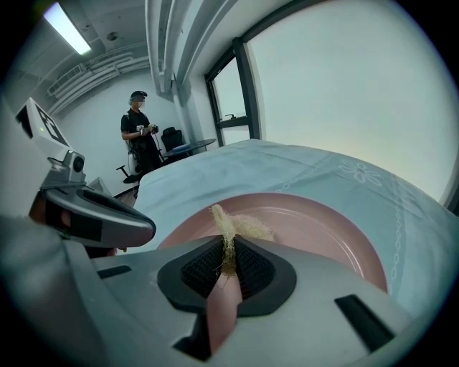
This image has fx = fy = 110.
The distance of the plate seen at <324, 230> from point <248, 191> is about 0.160 m.
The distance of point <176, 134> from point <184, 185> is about 2.506 m.
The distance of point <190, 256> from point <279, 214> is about 0.143 m.
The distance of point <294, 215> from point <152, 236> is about 0.189 m.
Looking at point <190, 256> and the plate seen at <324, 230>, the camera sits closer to point <190, 256>.
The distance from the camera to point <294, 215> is 0.146 m.
